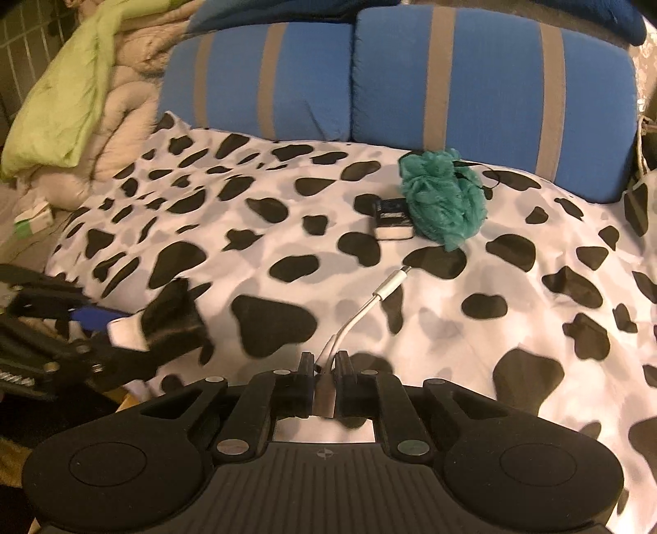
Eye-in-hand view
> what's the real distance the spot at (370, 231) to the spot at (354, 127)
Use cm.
33.0 centimeters
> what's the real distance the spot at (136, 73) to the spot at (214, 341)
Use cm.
91.0 centimeters
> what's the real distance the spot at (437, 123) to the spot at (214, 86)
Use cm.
55.9 centimeters
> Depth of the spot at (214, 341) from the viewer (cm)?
31.1 centimeters
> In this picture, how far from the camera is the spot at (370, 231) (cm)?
42.3 centimeters
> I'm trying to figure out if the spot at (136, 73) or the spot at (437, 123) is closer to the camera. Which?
the spot at (437, 123)
